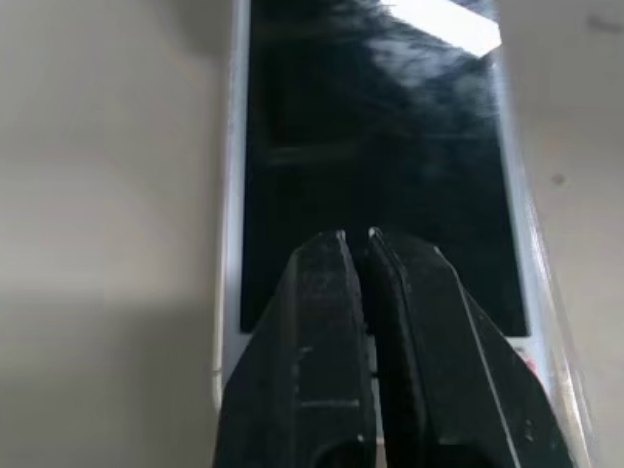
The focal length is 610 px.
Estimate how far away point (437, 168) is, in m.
0.11
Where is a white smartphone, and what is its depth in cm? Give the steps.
Position in the image: (369, 112)
Edge pixels: (226, 140), (513, 127)
Apparent size = sqrt((513 - 226)**2 + (140 - 127)**2) = 287 px
Actual size ~ 5.6 cm
Distance from the camera = focal length * actual size / apparent size = 610 * 5.6 / 287 = 11.9 cm
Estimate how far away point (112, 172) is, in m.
0.13
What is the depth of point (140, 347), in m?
0.11
